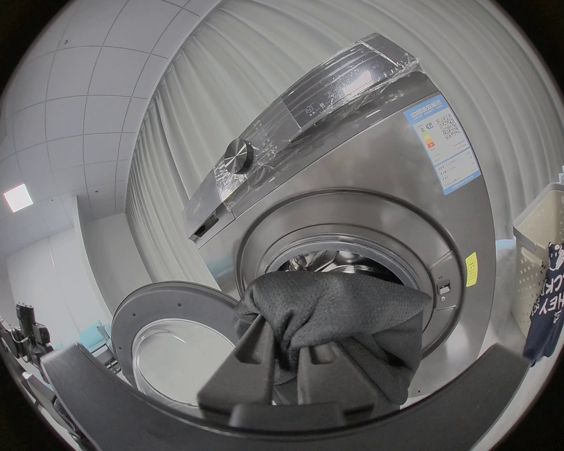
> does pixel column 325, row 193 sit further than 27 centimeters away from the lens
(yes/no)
no
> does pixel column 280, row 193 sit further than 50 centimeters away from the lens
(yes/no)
no
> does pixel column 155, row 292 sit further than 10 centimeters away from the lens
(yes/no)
yes
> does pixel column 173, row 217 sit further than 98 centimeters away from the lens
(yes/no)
yes
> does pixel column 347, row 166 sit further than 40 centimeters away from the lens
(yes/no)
no
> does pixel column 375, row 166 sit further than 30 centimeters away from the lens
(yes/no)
no
